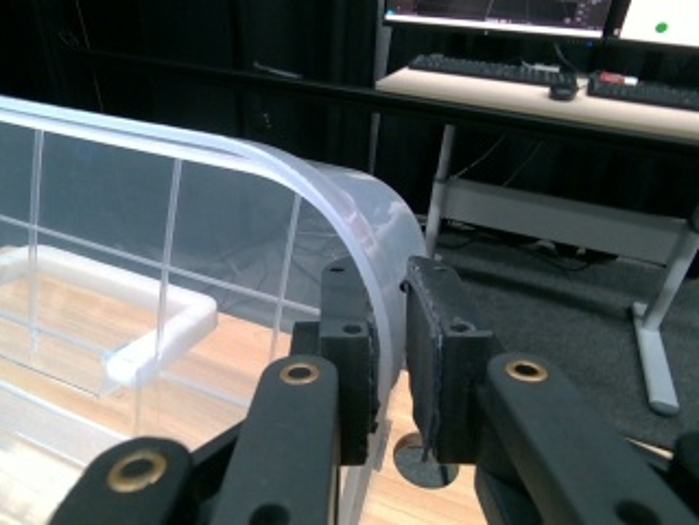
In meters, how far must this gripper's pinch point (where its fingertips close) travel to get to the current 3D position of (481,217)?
1.601

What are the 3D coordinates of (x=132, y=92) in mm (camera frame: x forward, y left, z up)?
(1327, 614, 478)

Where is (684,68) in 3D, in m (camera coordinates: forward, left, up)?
(1.285, -0.910, 0.525)

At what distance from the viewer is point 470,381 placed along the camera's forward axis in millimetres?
79

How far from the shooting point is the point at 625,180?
5.541ft

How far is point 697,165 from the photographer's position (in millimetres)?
859

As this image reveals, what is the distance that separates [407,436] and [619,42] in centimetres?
127.5

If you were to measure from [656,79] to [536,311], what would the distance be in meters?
0.774

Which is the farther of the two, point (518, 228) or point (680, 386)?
point (518, 228)

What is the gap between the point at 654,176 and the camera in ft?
5.451

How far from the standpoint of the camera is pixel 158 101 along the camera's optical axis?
1375mm

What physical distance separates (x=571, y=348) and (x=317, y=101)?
3.512 ft

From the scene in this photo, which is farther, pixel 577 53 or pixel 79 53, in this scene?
pixel 577 53

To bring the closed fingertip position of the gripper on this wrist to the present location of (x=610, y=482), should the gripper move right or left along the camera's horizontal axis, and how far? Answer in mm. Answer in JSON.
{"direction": "right", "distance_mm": 20}

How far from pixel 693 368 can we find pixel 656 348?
12.0cm

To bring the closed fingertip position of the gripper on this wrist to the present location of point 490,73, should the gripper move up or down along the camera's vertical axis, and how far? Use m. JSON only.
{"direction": "up", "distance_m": 0.498}

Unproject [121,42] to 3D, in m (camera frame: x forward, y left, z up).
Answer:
(1.257, 0.612, 0.588)

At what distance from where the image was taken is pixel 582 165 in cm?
169.3

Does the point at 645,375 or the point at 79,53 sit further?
the point at 645,375

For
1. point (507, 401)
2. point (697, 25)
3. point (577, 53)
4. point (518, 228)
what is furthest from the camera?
point (518, 228)

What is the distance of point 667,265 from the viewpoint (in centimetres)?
145.0

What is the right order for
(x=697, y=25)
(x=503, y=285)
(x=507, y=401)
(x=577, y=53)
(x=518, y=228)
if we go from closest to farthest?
(x=507, y=401) → (x=697, y=25) → (x=577, y=53) → (x=518, y=228) → (x=503, y=285)

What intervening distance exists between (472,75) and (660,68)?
1.806ft

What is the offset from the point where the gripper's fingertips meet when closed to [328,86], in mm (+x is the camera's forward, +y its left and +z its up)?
(904, 53, 386)

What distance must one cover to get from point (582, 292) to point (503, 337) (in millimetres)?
460

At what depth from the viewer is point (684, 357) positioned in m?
1.464

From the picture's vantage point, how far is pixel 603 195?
5.665 feet
